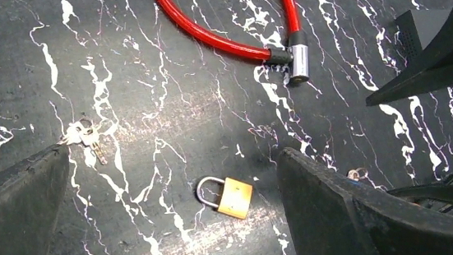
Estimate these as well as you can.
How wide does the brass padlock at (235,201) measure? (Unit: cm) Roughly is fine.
4 centimeters.
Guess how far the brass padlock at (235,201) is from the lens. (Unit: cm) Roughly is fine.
37 centimeters.
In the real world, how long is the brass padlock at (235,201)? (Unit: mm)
57 millimeters.
